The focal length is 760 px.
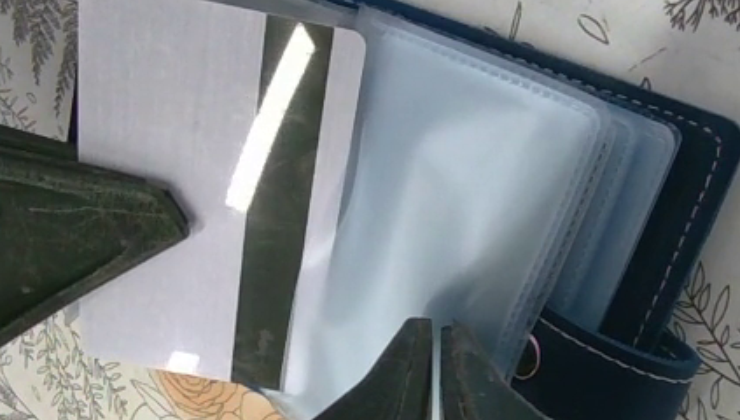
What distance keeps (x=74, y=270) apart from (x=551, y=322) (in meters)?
0.098

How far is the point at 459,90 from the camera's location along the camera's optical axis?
5.55 inches

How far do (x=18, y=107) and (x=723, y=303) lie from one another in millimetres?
216

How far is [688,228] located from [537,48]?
4.5 cm

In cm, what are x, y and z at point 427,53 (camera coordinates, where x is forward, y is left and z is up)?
(14.5, -1.1, 3.0)

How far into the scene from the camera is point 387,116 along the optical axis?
0.501 feet

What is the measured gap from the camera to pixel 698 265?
13.3 centimetres

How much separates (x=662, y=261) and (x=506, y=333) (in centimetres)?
3.1

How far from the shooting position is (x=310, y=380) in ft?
0.574

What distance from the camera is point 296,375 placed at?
0.579ft

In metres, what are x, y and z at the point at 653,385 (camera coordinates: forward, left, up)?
(0.125, -0.049, -0.030)

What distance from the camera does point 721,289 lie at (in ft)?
0.429

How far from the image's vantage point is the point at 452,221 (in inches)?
5.69

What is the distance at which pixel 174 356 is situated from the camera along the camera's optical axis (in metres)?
0.177

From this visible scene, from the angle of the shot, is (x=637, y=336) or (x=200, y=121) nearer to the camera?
(x=637, y=336)

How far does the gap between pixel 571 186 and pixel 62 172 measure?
0.322 feet

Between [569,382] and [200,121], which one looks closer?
[569,382]

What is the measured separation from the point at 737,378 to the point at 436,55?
0.268 ft

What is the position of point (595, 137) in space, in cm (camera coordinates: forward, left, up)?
(12.7, -3.9, 1.2)

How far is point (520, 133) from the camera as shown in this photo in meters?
0.134
